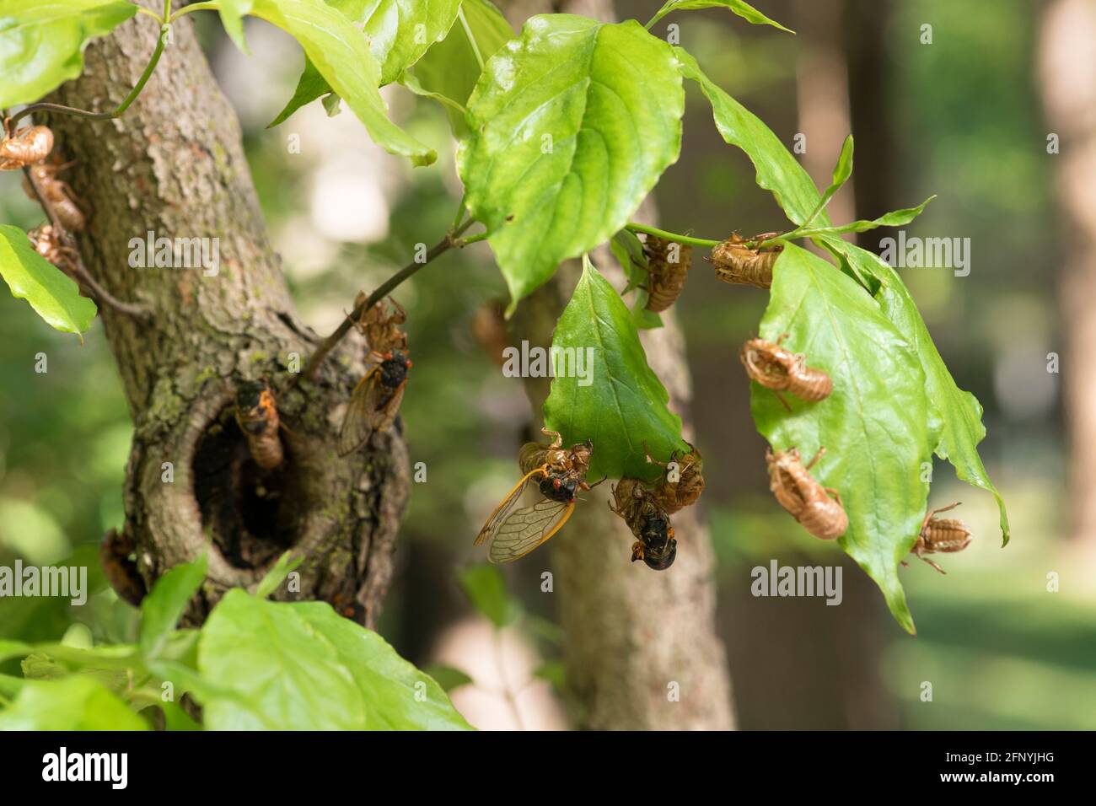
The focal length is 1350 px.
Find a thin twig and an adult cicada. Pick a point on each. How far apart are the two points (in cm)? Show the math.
Thin twig: at (376, 298), depth ≈ 36.7 cm
Adult cicada: at (379, 378), depth ≈ 37.8 cm
Offset across the image ≈ 2.1 cm
Depth offset = 37.8 − 36.7 = 1.1 cm
Total distance = √(offset across the image² + depth offset²) = √(2.1² + 1.1²) = 2.4 cm
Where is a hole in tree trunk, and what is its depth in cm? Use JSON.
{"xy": [244, 497], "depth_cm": 40.2}
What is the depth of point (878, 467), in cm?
28.6
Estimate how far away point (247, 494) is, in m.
0.40
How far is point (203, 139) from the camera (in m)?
0.40
